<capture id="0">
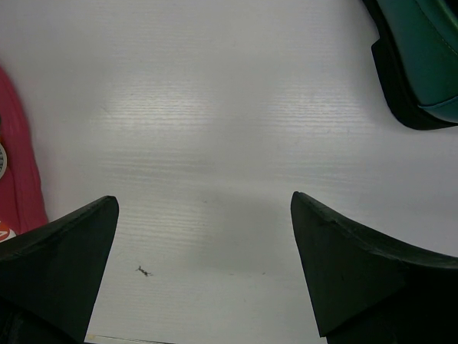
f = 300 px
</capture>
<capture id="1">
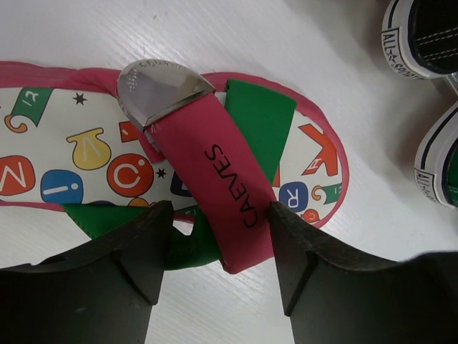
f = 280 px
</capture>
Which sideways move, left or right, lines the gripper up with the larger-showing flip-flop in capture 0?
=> Left
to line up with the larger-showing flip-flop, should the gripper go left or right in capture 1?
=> Left
